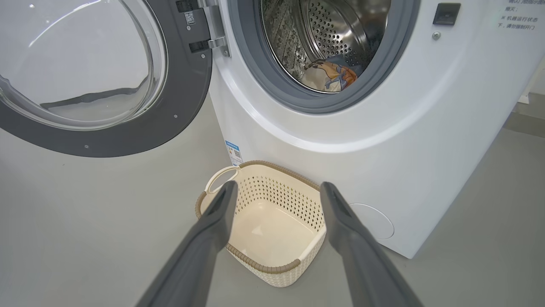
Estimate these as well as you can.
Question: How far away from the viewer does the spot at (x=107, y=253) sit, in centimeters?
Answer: Approximately 51.0cm

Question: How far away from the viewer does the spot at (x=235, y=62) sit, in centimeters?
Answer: Approximately 46.0cm

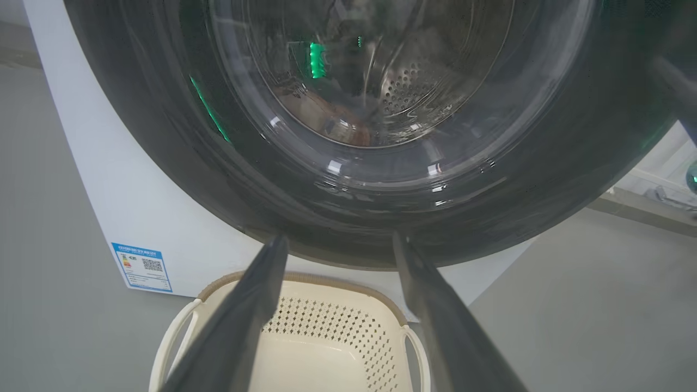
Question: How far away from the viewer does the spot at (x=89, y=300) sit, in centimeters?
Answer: Approximately 38.3cm

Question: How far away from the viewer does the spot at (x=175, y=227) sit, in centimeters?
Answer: Approximately 33.1cm

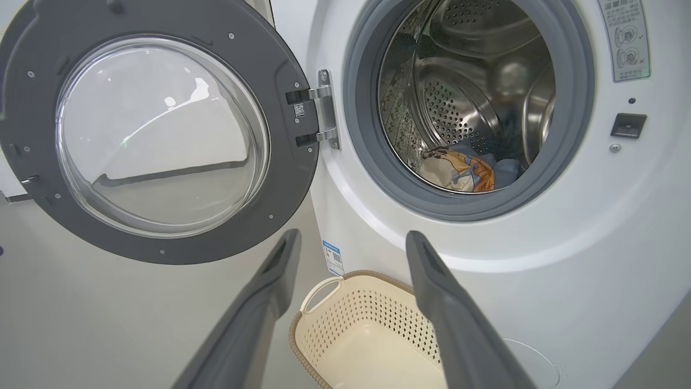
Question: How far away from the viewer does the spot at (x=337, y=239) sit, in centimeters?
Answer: Approximately 61.0cm

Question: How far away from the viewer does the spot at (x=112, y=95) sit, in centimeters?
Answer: Approximately 32.4cm

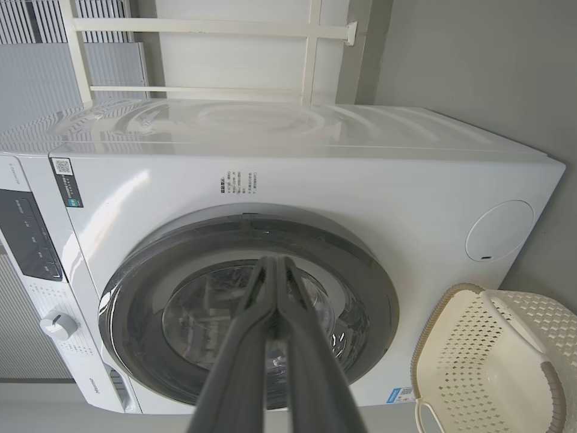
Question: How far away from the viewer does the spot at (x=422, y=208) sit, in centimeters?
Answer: Approximately 39.4cm

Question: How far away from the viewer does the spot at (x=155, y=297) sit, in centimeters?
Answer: Approximately 40.8cm

